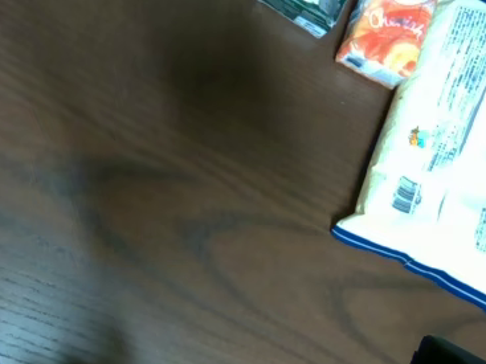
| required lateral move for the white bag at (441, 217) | right |
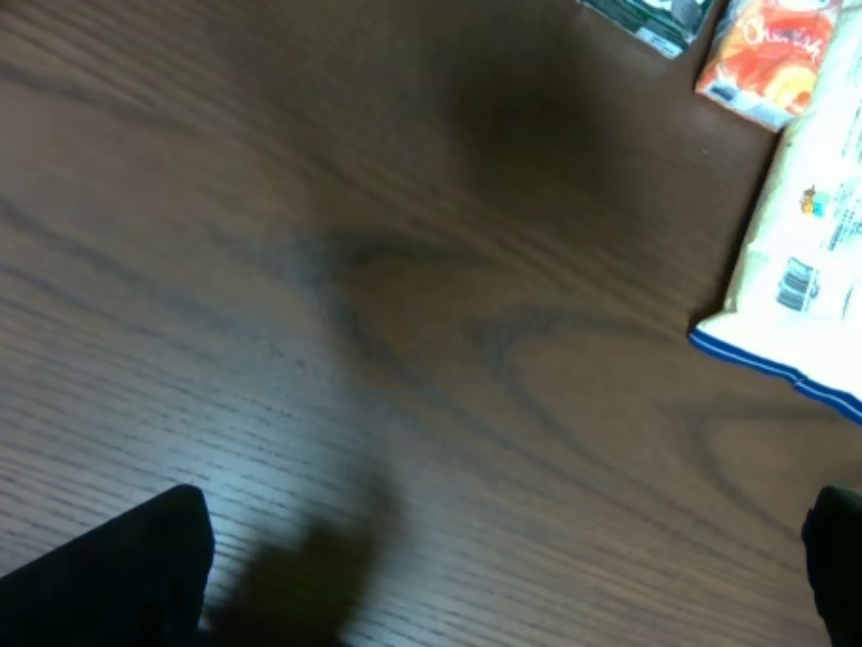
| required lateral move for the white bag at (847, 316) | right |
